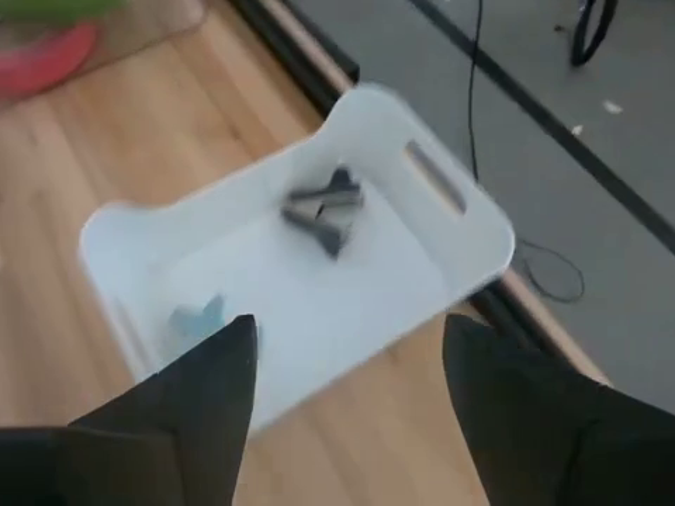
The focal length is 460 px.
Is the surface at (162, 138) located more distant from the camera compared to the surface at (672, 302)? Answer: No.
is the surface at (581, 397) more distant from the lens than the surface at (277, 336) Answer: No.
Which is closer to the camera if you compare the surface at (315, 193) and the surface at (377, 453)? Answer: The surface at (377, 453).
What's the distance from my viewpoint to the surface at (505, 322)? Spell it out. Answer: Twenty-nine centimetres.
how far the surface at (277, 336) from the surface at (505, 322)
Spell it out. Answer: Fourteen centimetres.
